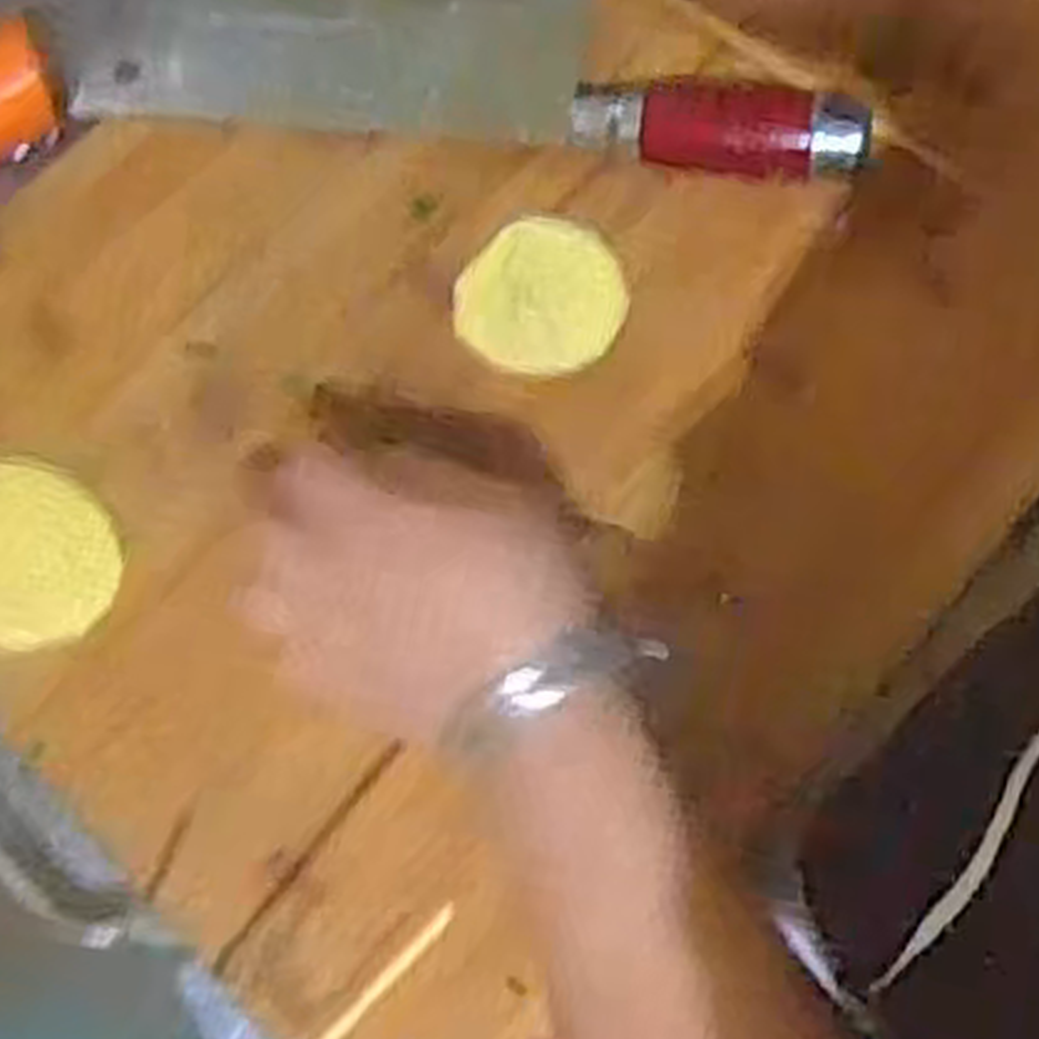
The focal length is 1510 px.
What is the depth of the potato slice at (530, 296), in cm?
54.3
